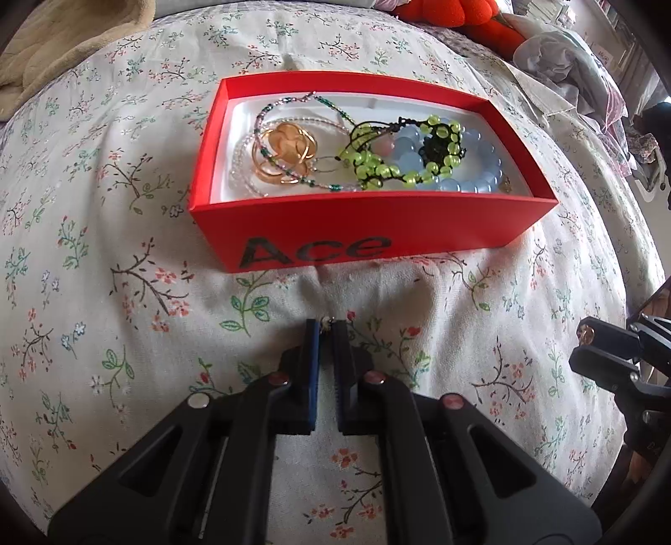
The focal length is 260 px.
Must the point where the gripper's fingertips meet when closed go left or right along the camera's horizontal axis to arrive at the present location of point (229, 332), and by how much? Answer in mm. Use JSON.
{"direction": "left", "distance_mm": 43}

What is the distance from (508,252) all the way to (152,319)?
0.696 ft

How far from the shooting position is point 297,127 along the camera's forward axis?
0.10m

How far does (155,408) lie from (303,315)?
0.09m

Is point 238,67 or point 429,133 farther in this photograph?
point 238,67

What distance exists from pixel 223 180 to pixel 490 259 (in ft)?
0.52

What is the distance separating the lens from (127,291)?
0.331 feet

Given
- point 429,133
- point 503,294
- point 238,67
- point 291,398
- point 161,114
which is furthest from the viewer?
point 238,67

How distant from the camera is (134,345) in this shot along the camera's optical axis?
97mm

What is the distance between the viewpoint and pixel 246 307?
0.12 metres

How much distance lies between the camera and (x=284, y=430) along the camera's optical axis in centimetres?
6.7

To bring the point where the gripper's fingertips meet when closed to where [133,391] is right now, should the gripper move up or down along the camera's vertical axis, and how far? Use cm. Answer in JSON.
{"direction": "down", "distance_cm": 2.8}

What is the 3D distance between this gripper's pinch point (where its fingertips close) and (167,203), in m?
0.12

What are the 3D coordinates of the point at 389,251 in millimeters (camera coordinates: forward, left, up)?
(125, -32, 6)

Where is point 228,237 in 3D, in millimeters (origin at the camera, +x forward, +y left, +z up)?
(92, 36, 10)

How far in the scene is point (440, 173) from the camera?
10.1 cm

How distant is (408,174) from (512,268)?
101 mm

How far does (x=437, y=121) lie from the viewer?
0.10 metres

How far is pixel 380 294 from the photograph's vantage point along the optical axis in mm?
122

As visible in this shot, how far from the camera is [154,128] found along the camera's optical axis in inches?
6.21

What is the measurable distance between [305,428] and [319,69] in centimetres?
30.5

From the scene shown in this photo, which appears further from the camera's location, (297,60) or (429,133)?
(297,60)

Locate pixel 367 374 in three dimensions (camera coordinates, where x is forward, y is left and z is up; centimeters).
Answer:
(8.2, -1.5, -3.8)

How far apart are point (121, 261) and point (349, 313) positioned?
0.402 feet

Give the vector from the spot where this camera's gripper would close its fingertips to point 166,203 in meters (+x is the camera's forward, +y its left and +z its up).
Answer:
(0.000, 0.093, 0.071)

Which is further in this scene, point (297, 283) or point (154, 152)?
point (154, 152)

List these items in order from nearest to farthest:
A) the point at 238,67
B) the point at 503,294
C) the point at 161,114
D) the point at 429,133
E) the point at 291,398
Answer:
the point at 291,398, the point at 429,133, the point at 503,294, the point at 161,114, the point at 238,67
